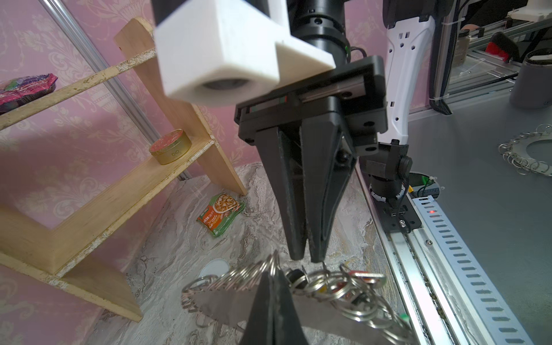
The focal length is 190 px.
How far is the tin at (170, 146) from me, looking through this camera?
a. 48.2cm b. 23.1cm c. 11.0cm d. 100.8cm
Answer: a
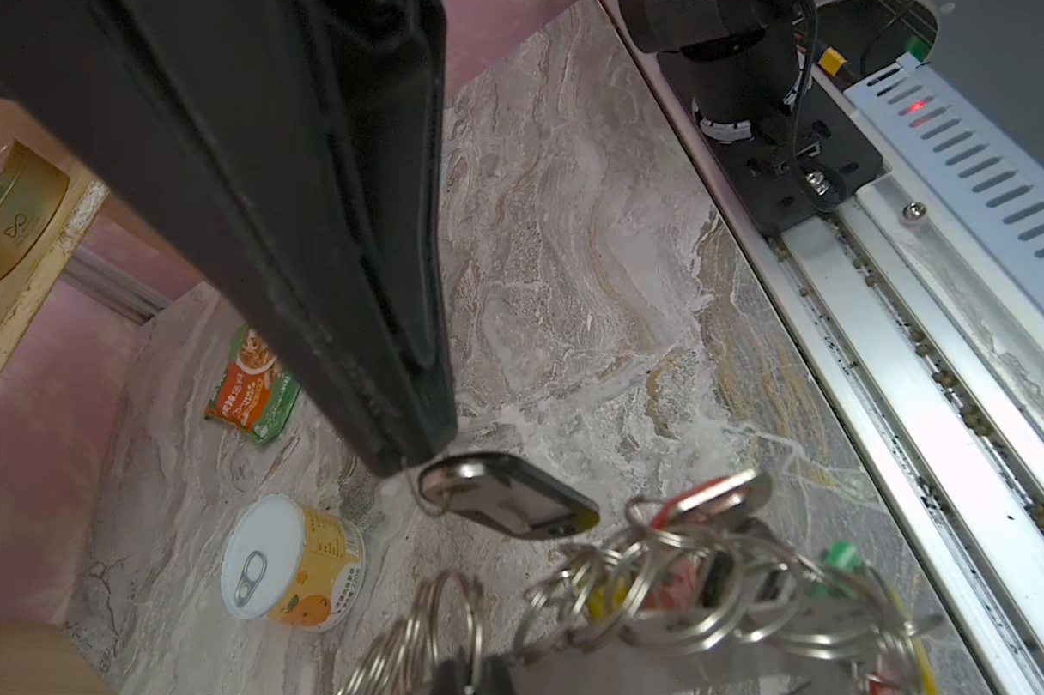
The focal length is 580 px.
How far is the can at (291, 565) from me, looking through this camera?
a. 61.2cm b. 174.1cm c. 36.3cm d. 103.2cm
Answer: c
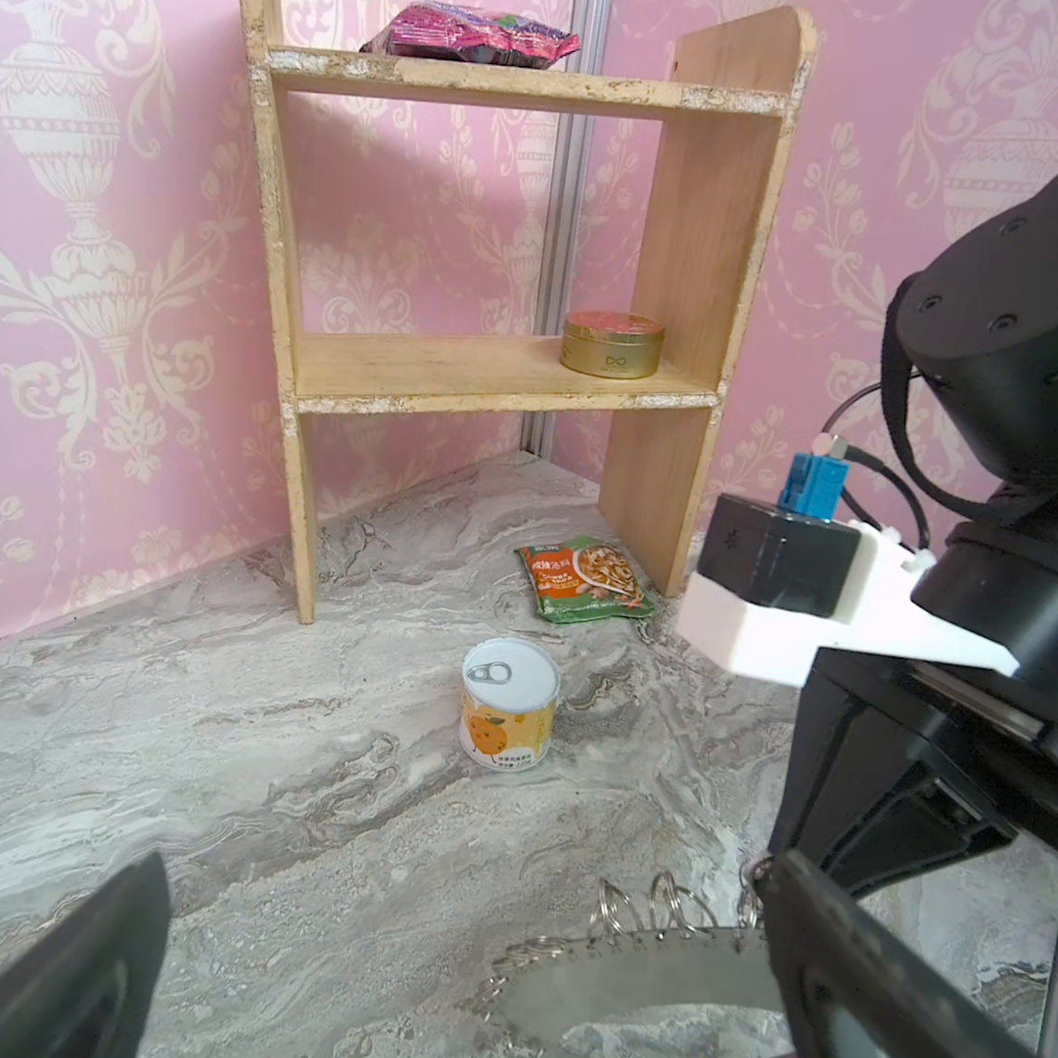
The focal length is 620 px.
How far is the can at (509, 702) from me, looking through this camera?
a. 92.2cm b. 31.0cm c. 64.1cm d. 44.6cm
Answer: d
